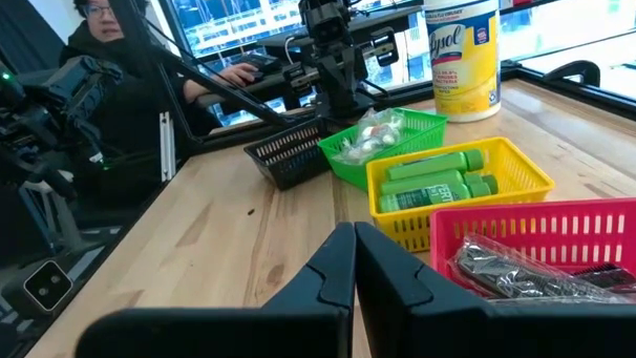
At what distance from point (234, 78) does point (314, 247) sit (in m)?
0.77

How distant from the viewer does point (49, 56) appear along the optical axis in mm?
2489

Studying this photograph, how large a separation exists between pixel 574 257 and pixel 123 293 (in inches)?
17.52

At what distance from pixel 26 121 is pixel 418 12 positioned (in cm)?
112.3

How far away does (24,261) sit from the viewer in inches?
92.50

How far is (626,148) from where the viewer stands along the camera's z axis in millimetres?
391

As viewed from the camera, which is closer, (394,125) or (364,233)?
(364,233)

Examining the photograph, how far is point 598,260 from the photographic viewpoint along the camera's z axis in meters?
0.26

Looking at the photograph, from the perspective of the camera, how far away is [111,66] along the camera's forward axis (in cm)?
91.4

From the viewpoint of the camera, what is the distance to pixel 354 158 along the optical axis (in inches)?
15.43

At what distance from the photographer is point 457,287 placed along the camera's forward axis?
0.06m

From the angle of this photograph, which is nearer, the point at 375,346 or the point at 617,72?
the point at 375,346

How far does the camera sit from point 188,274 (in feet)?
1.29

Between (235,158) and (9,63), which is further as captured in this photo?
(9,63)

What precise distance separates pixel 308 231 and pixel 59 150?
697 mm

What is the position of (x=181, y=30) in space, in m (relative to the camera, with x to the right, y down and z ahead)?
(-1.291, -1.396, 3.226)

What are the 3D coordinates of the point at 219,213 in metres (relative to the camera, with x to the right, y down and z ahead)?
(-0.144, 0.051, 0.507)

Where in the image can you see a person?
(99, 49)
